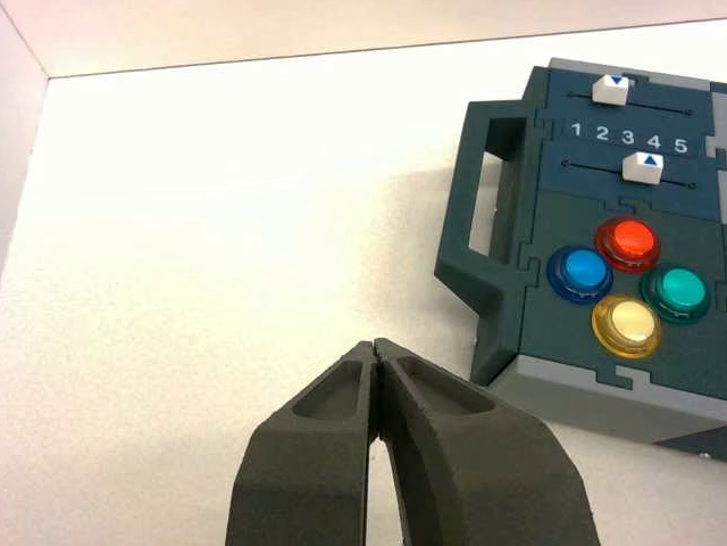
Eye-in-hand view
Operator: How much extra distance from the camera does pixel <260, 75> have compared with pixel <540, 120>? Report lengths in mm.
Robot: Roughly 135 mm
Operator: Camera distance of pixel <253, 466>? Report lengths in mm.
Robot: Roughly 72 mm
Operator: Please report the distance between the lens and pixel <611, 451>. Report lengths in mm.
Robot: Roughly 301 mm
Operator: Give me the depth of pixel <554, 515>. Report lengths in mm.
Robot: Roughly 70 mm
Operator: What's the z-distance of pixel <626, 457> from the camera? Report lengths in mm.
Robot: Roughly 300 mm
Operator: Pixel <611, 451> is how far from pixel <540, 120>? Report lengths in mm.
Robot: Roughly 205 mm
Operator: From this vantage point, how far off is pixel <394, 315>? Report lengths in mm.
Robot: Roughly 341 mm
